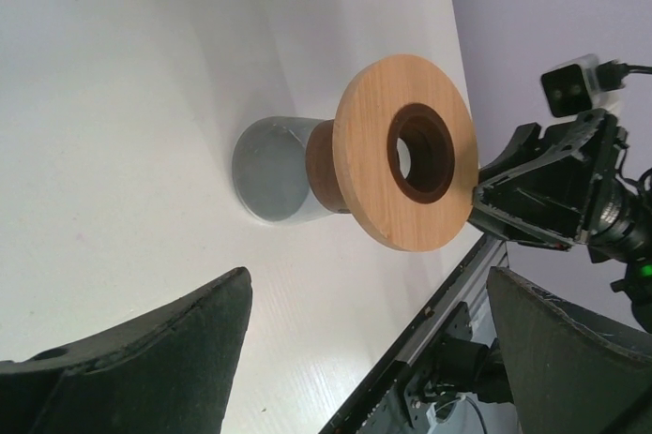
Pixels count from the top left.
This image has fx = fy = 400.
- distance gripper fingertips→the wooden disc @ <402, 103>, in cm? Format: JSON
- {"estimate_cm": 12.7}
